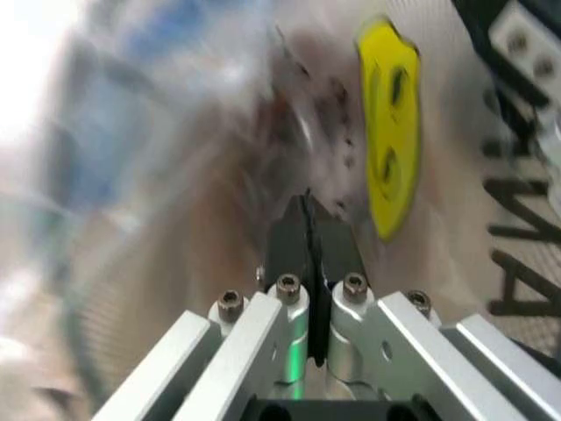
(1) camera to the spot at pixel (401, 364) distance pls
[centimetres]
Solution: about 6.9 centimetres
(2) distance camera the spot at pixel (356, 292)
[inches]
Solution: about 3.5 inches
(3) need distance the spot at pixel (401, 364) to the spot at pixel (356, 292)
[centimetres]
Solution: about 2.2 centimetres
